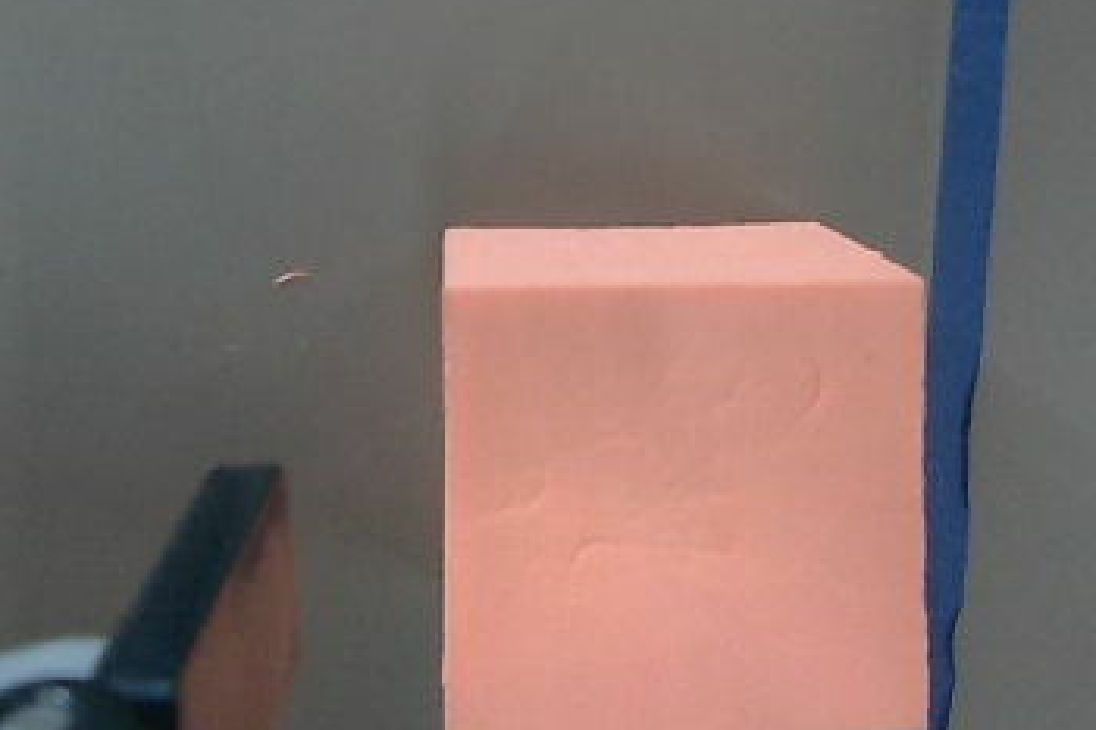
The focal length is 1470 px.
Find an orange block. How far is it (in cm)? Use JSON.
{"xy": [681, 408], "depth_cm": 18.2}
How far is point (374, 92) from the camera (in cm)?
23.5
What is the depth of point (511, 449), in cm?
18.0
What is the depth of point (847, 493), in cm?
18.4
